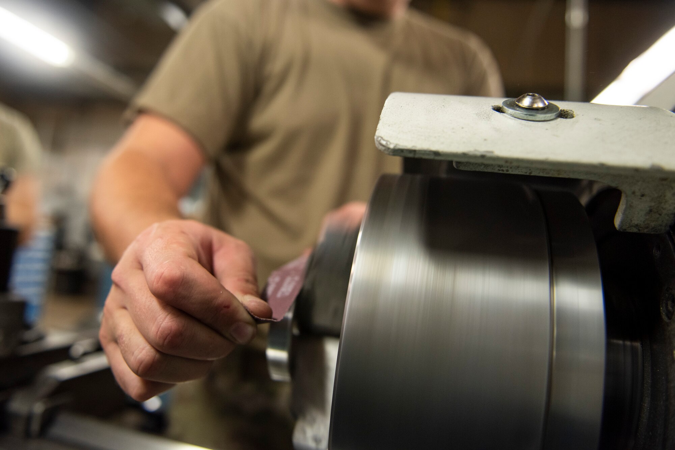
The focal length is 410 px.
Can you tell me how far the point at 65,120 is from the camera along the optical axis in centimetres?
466

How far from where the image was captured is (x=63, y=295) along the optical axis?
169 inches

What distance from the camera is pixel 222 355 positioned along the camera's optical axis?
0.31 meters

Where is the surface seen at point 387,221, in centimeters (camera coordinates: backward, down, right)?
(-25, 0, 3)

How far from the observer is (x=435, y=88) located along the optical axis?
86 centimetres

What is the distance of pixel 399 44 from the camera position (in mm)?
878

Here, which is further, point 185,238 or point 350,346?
point 185,238

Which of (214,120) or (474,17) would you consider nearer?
(214,120)

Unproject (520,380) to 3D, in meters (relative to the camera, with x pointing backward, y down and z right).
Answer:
(-0.21, 0.08, 0.09)

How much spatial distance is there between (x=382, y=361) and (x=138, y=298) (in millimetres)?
190

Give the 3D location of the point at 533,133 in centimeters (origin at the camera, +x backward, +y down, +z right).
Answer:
(-20, -5, 10)

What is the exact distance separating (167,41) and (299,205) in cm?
345

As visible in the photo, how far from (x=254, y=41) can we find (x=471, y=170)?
2.12ft

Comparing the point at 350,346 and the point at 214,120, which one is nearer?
the point at 350,346

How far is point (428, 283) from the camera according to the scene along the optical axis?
0.23 m

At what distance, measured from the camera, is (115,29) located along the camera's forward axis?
3342mm

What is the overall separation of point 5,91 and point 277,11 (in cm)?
459

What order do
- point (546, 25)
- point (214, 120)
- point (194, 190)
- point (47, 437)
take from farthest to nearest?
point (194, 190)
point (546, 25)
point (214, 120)
point (47, 437)

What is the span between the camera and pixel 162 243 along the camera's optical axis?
302 millimetres

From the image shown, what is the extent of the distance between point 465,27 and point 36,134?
4.47 m

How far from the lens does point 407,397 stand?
0.71ft

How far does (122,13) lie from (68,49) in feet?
1.70

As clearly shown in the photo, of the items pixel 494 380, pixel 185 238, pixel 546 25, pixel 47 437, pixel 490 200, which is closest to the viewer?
pixel 494 380
